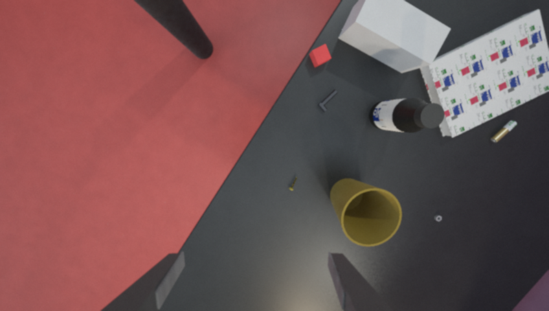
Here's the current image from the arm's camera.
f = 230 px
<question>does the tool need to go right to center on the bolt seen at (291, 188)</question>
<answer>Yes.</answer>
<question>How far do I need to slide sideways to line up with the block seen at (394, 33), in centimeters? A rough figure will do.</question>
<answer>17 cm right.</answer>
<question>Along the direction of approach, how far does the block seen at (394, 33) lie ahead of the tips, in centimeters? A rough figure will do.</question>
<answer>23 cm.</answer>
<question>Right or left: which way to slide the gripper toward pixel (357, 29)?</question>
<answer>Right.</answer>
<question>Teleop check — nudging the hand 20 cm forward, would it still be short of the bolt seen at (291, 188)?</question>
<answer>Yes.</answer>
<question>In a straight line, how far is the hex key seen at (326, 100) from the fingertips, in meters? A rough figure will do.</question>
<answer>0.31 m.</answer>
